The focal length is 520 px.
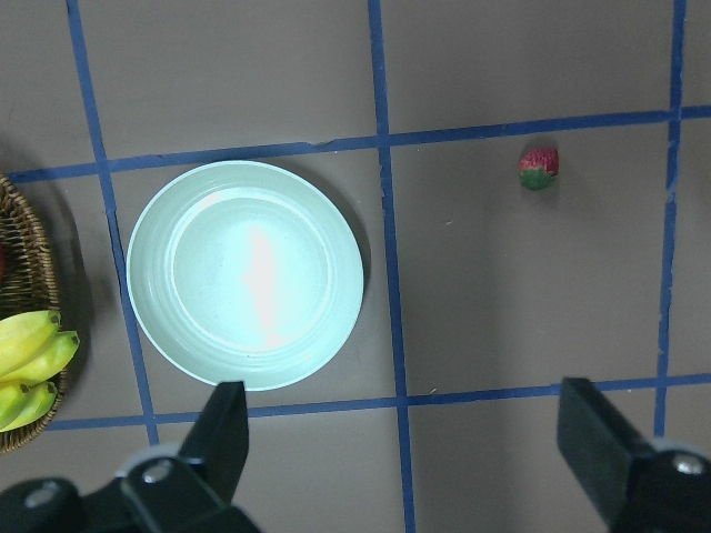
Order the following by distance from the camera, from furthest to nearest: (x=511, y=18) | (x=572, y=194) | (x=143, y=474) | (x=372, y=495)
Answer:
(x=372, y=495) → (x=572, y=194) → (x=511, y=18) → (x=143, y=474)

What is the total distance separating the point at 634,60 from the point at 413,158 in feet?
0.627

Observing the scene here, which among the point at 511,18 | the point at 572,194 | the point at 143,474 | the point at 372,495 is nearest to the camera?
the point at 143,474

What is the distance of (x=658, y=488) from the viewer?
0.093 m

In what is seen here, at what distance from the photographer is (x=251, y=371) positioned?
0.462m

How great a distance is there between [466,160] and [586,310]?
0.172 metres

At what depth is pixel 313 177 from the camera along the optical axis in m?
0.437

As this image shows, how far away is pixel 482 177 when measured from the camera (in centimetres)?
43.6

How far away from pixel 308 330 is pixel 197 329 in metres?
0.098

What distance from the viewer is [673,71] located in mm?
415

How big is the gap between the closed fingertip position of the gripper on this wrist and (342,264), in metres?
0.285

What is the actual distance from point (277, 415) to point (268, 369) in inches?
2.20

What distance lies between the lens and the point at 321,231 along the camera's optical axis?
17.15 inches

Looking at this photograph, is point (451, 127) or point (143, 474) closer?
point (143, 474)

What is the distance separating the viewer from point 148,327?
44.4 centimetres

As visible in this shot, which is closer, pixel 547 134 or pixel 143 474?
pixel 143 474

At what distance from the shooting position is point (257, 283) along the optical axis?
0.452 m

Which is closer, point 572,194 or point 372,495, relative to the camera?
point 572,194

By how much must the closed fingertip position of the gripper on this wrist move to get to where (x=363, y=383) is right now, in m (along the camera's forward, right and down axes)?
(0.320, -0.012, 0.071)

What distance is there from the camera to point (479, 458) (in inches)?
19.53

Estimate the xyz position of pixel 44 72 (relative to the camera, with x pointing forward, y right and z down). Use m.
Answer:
(0.421, -0.260, -0.157)

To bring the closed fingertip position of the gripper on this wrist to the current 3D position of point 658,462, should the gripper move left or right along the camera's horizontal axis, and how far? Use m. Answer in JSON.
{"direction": "right", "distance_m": 0.047}

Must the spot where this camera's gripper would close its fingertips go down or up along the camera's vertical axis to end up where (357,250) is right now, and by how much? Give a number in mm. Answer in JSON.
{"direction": "up", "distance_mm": 50}

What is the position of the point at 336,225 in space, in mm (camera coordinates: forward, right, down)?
(429, -24, -32)

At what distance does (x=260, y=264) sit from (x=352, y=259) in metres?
0.081

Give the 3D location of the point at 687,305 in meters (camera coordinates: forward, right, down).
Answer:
(0.459, 0.286, 0.037)

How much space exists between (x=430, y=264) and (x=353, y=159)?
0.112 m
